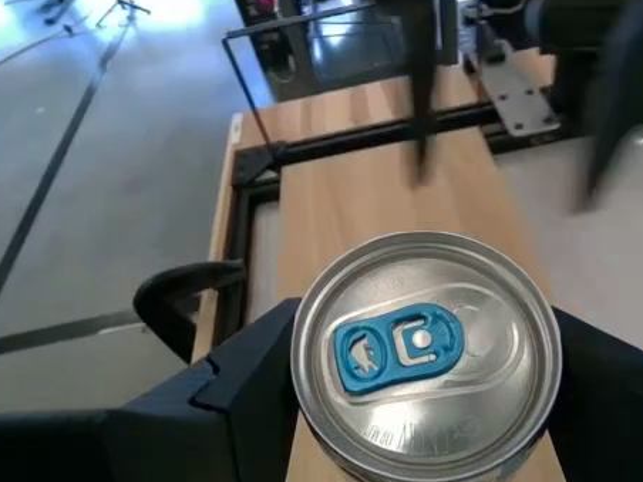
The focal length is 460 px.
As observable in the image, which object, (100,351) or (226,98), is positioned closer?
(100,351)

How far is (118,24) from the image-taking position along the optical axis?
3.40m

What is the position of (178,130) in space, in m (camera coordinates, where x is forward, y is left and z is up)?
(2.287, 0.676, 0.531)

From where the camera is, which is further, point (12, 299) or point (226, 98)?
point (226, 98)

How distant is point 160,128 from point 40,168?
1.933 feet

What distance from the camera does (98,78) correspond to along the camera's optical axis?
2882 mm

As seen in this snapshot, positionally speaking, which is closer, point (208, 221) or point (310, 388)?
point (310, 388)

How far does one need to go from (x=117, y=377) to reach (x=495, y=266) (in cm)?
151.5

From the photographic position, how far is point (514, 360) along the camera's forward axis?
0.08m

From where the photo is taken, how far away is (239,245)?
45.2 centimetres

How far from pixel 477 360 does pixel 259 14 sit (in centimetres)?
248.3

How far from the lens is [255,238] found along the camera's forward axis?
467mm

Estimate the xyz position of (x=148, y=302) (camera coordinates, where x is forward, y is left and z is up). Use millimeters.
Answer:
(415, 148, -53)

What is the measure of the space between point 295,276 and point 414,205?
0.385 ft

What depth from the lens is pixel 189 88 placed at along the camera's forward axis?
8.352ft

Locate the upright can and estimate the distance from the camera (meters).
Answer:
(423, 356), 0.085 meters

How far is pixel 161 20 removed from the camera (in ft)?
10.72

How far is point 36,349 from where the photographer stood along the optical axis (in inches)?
62.06
